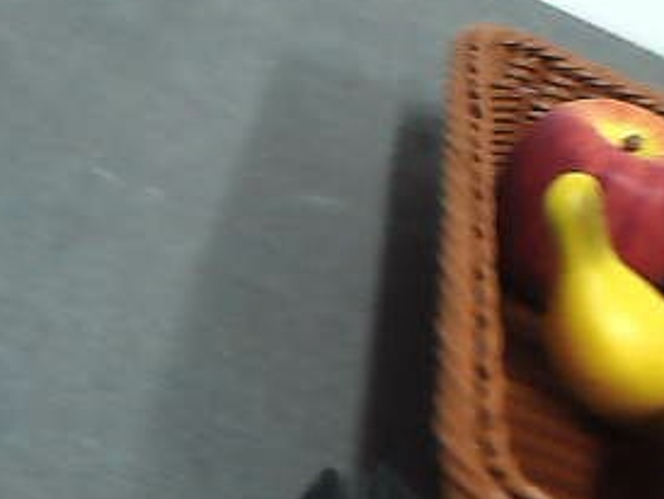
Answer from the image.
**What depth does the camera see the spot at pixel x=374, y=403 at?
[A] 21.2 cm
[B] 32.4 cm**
[B]

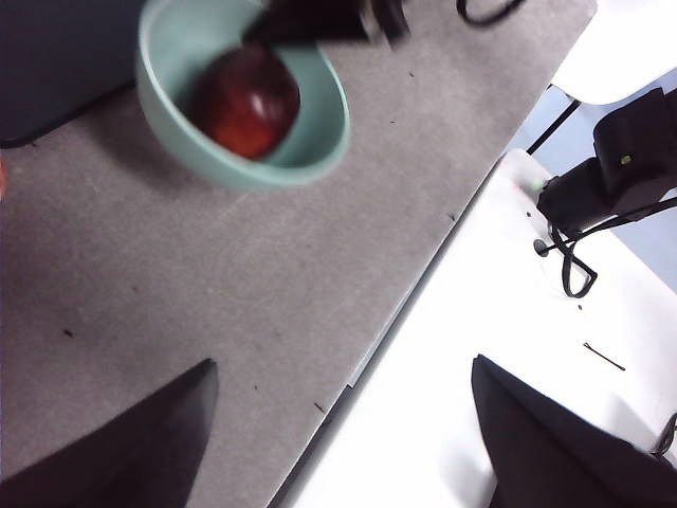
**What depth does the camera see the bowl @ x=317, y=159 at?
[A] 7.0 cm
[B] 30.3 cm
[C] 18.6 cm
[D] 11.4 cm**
[B]

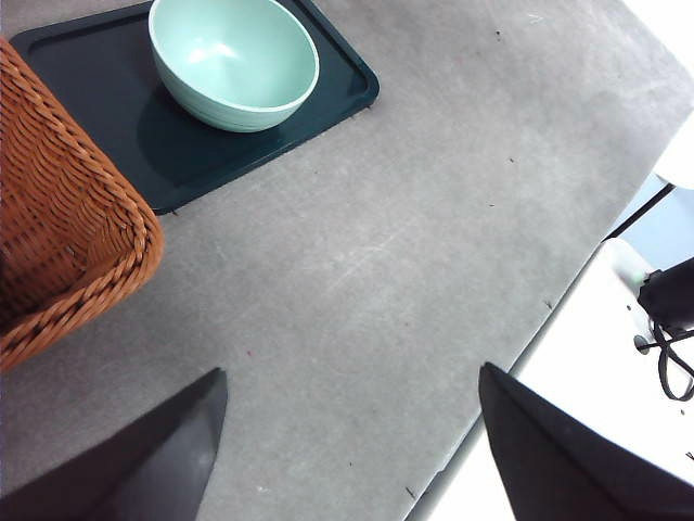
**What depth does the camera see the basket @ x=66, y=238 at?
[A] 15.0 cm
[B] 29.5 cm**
[B]

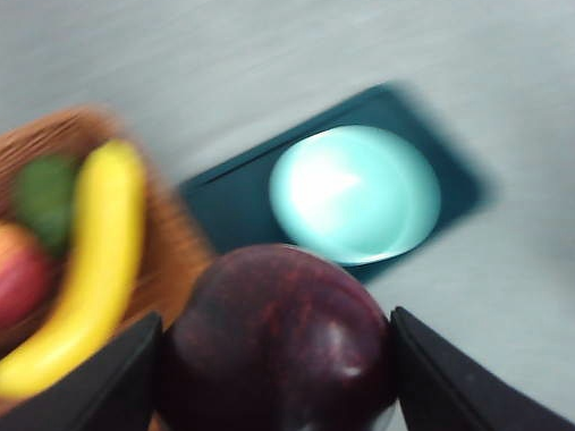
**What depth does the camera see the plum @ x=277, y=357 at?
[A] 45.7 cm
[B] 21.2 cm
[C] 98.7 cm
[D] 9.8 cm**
[D]

